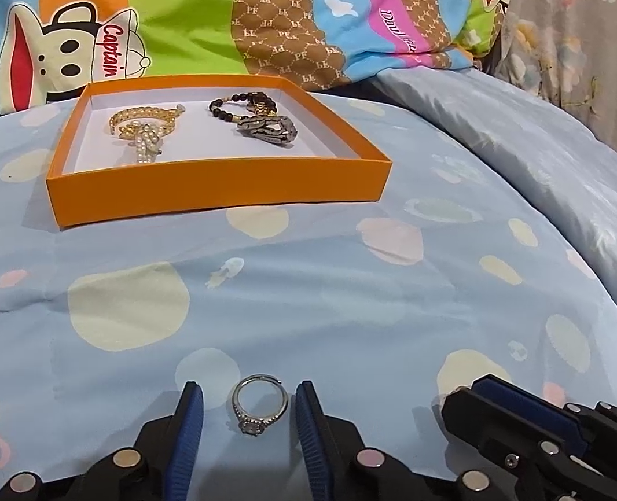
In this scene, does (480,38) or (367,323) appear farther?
(480,38)

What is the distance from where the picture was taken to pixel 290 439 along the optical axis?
114 mm

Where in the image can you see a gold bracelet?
(140, 125)

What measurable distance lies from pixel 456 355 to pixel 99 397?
16.0 cm

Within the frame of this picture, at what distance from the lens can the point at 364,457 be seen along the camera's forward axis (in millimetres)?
74

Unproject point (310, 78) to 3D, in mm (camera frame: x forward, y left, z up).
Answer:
(491, -12, 258)

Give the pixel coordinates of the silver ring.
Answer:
[260,405]

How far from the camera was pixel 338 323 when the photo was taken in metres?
0.158

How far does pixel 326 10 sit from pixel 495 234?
0.491m

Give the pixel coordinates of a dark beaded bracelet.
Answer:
(256, 110)

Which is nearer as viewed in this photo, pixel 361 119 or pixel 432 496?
pixel 432 496

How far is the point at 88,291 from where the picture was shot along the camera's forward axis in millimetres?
137

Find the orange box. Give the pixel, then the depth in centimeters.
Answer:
(216, 191), 19.3 centimeters

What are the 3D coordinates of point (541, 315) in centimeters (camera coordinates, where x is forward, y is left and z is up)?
(20.1, -16.0, -3.6)

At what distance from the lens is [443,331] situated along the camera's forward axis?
16.9 centimetres

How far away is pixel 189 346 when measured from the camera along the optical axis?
132 mm

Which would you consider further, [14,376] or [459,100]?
[459,100]

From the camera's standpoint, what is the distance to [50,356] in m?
0.111

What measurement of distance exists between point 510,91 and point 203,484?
3.334 feet

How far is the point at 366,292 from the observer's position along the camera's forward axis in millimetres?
176

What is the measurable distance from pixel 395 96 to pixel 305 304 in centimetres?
44.8
